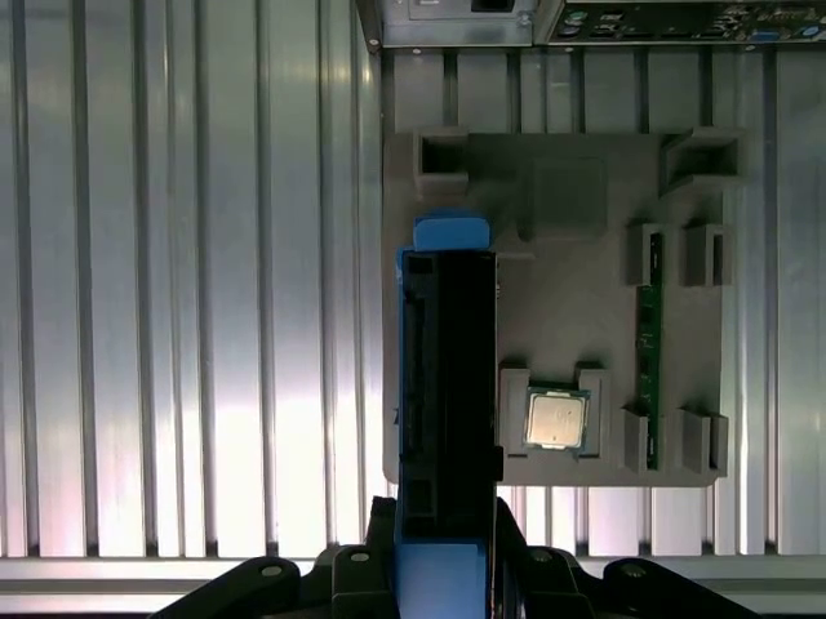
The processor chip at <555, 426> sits 12in from the camera.
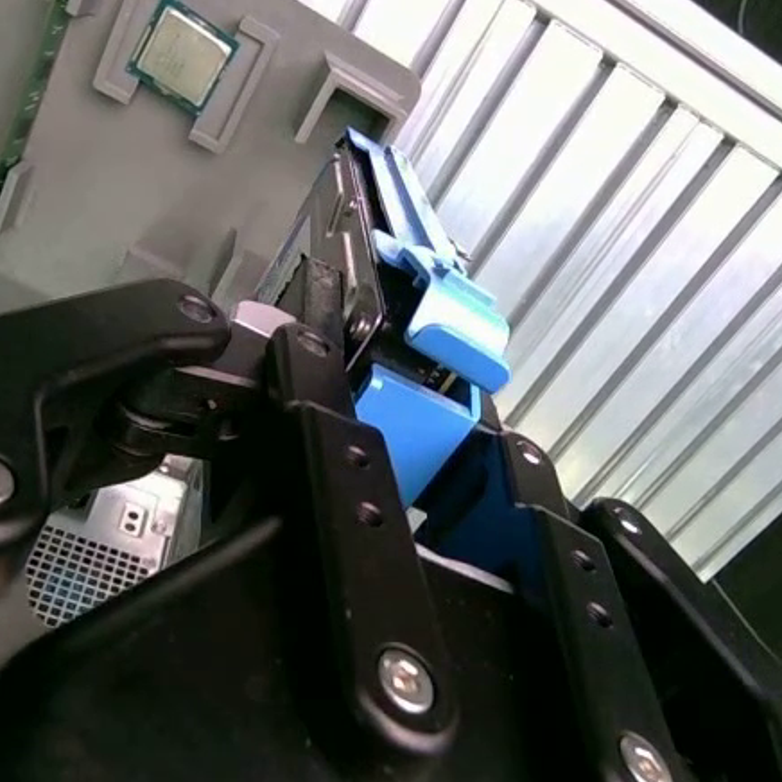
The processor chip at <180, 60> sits 12in from the camera.
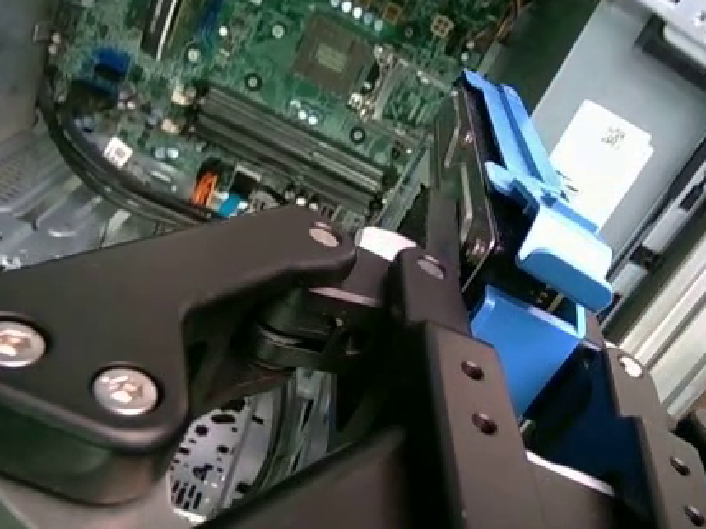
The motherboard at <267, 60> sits 16in from the camera.
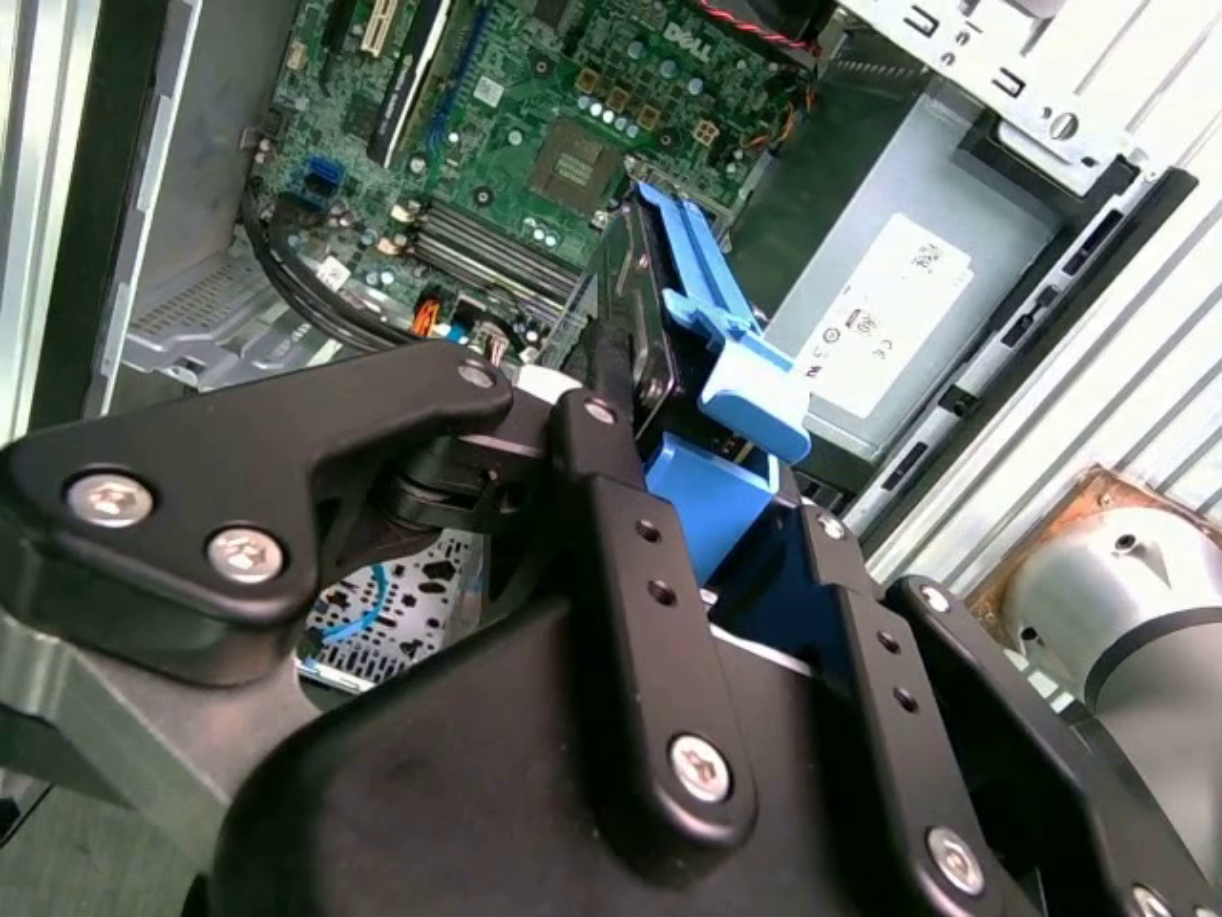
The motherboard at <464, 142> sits 16in from the camera.
